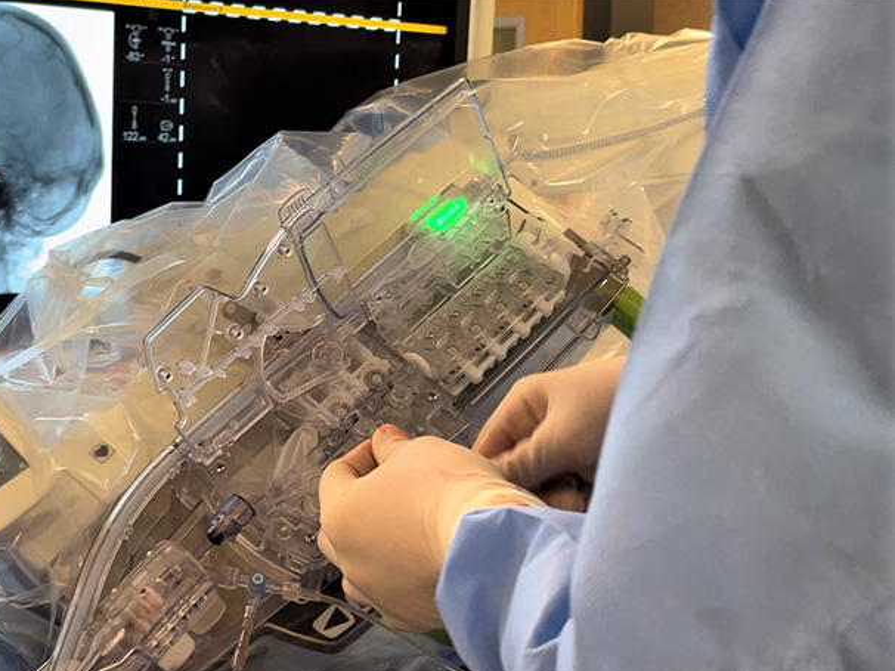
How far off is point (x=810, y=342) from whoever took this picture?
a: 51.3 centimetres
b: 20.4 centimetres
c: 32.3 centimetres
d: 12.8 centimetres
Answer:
a: 51.3 centimetres
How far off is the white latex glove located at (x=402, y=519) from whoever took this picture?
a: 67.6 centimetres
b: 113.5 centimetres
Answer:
a: 67.6 centimetres
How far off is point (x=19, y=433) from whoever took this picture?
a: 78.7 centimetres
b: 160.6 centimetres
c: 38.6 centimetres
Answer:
a: 78.7 centimetres
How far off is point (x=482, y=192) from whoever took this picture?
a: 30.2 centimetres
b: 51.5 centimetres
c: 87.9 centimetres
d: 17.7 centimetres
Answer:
c: 87.9 centimetres
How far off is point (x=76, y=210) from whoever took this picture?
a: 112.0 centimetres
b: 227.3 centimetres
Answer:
a: 112.0 centimetres
